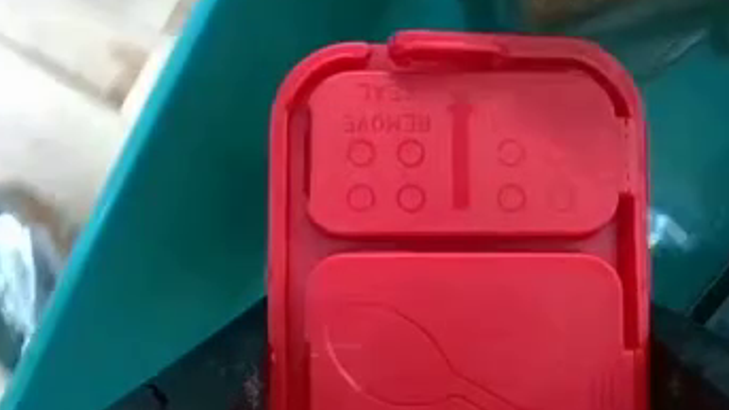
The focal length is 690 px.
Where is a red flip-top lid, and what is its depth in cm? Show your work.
Location: (460, 270)
Edge pixels: (270, 304), (647, 304)
Span in pixels = 647 − 270 = 377 px
Physical span ≈ 4.5 cm
Distance from the camera = focal length × physical span / span in pixels = 690 × 4.5 / 377 = 8.2 cm
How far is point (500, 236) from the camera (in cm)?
8.3
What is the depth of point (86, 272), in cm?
10.9
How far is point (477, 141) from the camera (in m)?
0.084
